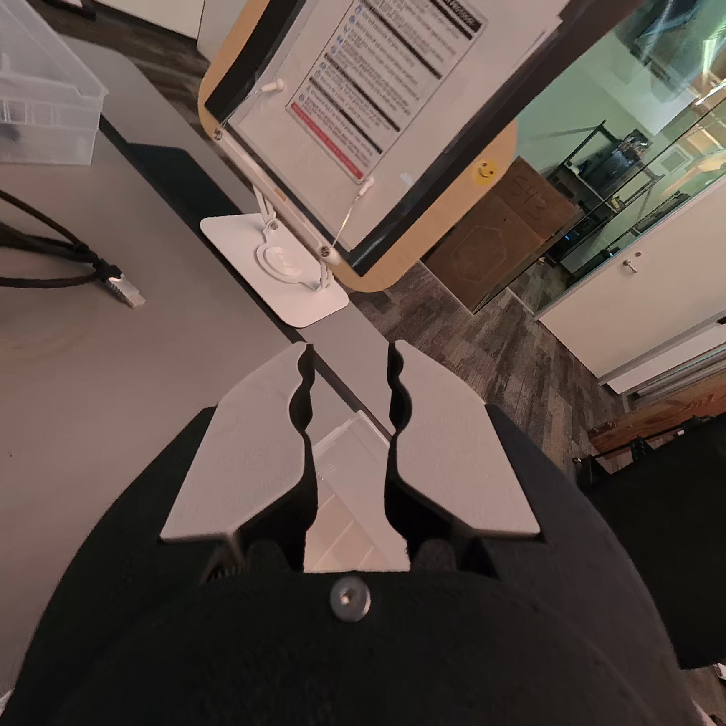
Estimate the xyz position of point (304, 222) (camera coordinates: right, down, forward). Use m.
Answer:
(-0.068, -0.161, 0.386)

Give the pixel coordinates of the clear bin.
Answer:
[19, 81]

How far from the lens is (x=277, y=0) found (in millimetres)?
365

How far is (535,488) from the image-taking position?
0.07 meters

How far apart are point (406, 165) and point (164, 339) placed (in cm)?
32.0

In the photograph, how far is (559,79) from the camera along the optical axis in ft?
16.42

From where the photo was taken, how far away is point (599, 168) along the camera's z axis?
16.721 feet

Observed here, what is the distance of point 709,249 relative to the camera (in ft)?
9.53

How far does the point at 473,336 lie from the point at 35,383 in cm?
254.8

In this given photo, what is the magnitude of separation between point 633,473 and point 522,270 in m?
2.05

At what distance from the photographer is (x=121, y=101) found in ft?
1.82

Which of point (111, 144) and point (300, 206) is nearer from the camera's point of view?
point (300, 206)

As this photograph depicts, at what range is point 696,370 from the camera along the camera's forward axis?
11.851 ft

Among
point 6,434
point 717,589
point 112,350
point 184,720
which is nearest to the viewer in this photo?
point 184,720

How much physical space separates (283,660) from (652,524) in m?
0.86

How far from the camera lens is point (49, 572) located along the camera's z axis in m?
0.22

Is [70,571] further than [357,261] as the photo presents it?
No

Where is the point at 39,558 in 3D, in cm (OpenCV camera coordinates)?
(-22.0, 13.3, 22.3)
